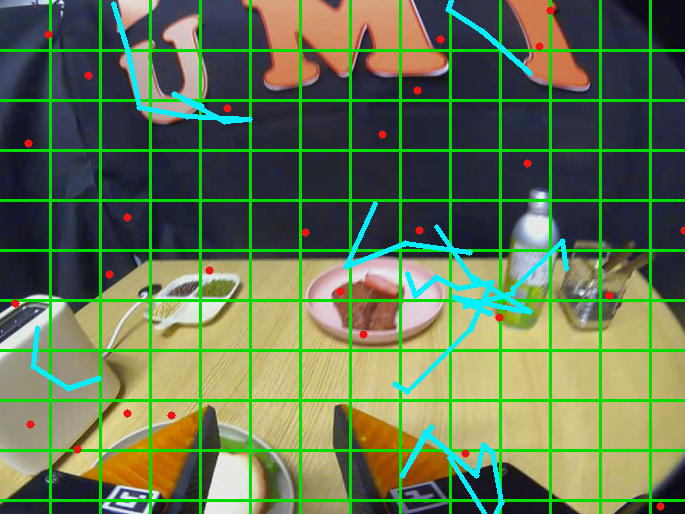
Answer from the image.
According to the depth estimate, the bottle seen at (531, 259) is 0.332 m from the camera.
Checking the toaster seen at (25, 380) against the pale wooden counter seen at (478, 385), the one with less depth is the toaster.
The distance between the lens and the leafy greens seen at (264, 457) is 0.235 m.
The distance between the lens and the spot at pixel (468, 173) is 0.594 m.
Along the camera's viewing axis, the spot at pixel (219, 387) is 0.348 m out.
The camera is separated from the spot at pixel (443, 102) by 0.540 m.
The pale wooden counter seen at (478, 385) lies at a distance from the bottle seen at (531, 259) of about 0.166 m.
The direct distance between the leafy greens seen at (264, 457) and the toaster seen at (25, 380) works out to 0.253 m.
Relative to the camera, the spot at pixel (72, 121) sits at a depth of 0.732 m.
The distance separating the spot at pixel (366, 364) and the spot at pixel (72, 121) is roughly 1.181 m.
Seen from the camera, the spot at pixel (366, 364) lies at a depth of 0.370 m.
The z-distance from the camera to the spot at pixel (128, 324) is 0.497 m.
